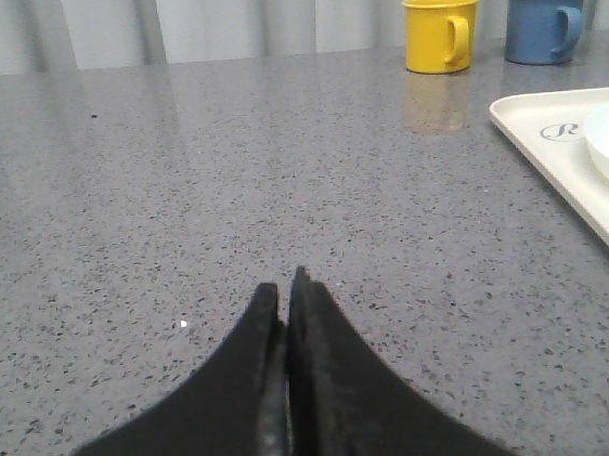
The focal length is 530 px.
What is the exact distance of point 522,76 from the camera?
1.697 ft

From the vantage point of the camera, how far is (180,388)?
0.08 meters

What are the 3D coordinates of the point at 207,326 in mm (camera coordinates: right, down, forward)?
(-41, 41, 226)

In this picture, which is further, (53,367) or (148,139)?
(148,139)

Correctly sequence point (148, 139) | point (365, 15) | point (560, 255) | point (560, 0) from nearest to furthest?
1. point (560, 255)
2. point (148, 139)
3. point (560, 0)
4. point (365, 15)

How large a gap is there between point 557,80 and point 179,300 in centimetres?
42.1

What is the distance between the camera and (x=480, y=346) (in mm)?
206

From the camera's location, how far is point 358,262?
0.849 feet

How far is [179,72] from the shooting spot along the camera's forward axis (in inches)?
25.46

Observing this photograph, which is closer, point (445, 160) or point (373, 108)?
point (445, 160)

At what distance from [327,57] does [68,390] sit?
0.54 m

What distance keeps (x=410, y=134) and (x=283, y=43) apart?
0.35 meters

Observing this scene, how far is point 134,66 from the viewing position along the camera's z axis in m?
0.69

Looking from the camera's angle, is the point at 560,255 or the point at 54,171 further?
the point at 54,171

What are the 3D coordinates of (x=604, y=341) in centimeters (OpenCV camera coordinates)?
(11.1, 4.2, 20.3)

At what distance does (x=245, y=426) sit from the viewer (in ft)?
0.22

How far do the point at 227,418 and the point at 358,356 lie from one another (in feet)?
0.09

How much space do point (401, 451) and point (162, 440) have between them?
0.03m

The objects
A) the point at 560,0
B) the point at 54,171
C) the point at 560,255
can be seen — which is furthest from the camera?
the point at 560,0

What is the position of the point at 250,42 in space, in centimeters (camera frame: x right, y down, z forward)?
(-6.9, -23.9, 67.3)

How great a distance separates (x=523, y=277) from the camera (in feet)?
0.79

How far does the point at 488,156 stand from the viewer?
357 millimetres

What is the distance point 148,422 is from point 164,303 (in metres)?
0.18
